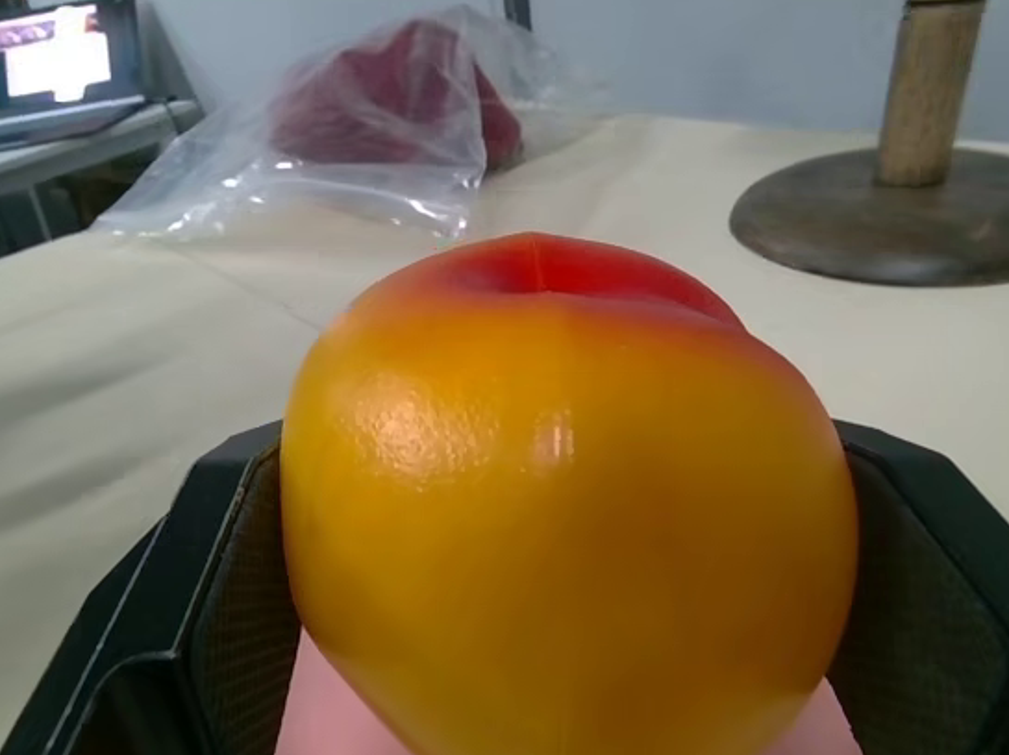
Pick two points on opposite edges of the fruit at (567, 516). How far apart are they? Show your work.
Real span ≈ 5.4 cm
Opposite edges: (374, 710), (750, 335)
Span in the image = √((750 - 374)² + (710 - 335)²) = 531 px
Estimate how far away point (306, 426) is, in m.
0.074
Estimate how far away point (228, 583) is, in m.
0.066
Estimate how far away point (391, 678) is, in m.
0.070
